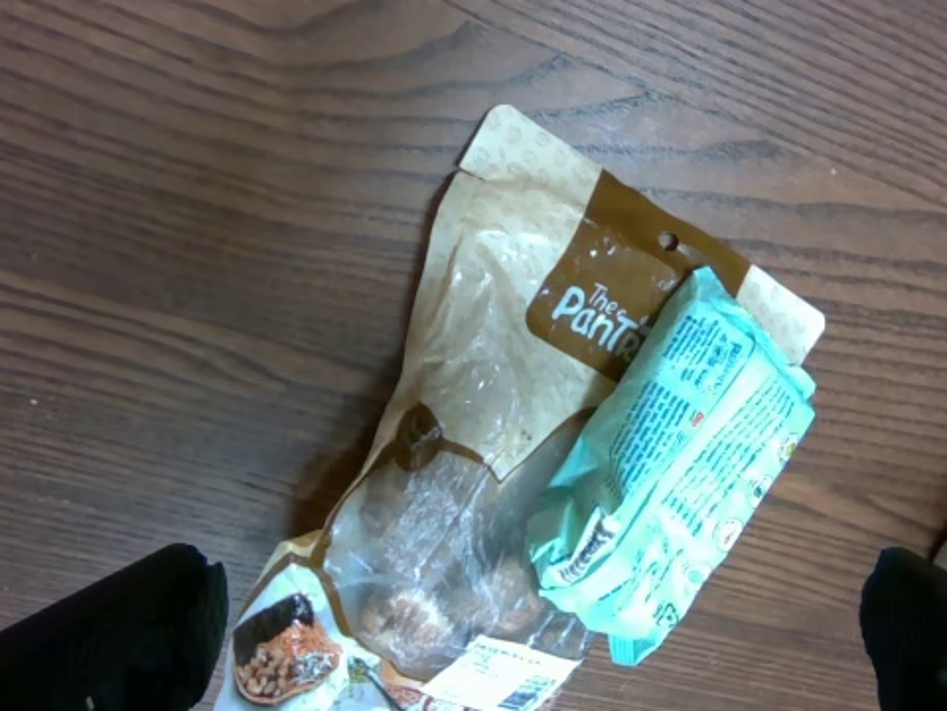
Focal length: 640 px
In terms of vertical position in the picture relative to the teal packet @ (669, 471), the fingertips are further down.
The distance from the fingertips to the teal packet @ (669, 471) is 13.0 centimetres.
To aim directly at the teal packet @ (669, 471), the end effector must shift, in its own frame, down.
